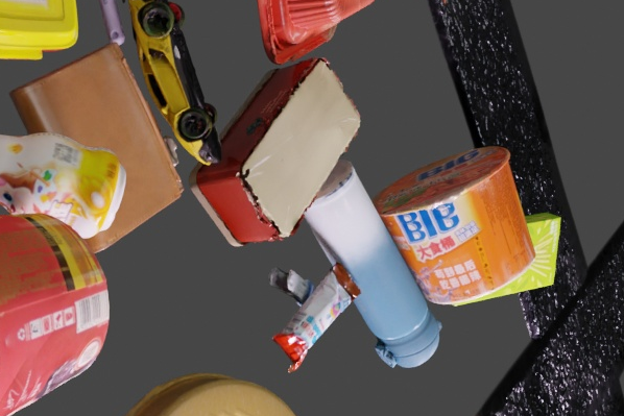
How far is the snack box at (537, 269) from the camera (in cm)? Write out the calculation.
Edges: (544, 213), (471, 303)
Physical span across the view ≈ 13.2 cm
Span in the image = √((544 - 471)² + (303 - 213)²) = 116 px
Focal length ≈ 960 px
Depth = focal length × physical span / span in the image = 960 × 13.2 / 116 = 109.2 cm
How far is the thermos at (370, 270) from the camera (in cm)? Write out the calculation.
Edges: (323, 185), (423, 364)
Physical span across the view ≈ 19.7 cm
Span in the image = √((423 - 323)² + (364 - 185)²) = 205 px
Depth = focal length × physical span / span in the image = 960 × 19.7 / 205 = 92.3 cm
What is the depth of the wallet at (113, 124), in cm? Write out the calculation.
Edges: (62, 66), (140, 226)
Physical span across the view ≈ 13.2 cm
Span in the image = √((140 - 62)² + (226 - 66)²) = 178 px
Depth = focal length × physical span / span in the image = 960 × 13.2 / 178 = 71.2 cm
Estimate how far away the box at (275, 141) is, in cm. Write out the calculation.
Edges: (335, 73), (220, 232)
Physical span across the view ≈ 17.2 cm
Span in the image = √((335 - 220)² + (232 - 73)²) = 196 px
Depth = focal length × physical span / span in the image = 960 × 17.2 / 196 = 84.2 cm
